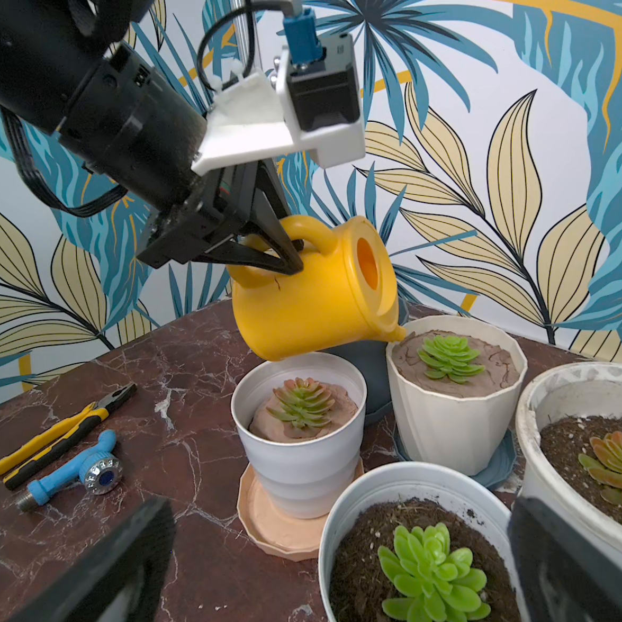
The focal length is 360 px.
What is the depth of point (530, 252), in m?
0.572
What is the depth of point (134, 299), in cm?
73.6
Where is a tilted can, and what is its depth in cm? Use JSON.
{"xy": [307, 307], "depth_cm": 28.0}
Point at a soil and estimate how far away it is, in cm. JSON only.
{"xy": [494, 367], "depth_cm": 37.7}
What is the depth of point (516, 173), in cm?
54.2
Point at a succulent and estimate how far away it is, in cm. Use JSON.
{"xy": [447, 356], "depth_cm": 36.4}
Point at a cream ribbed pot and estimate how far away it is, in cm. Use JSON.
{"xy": [455, 418], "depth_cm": 32.0}
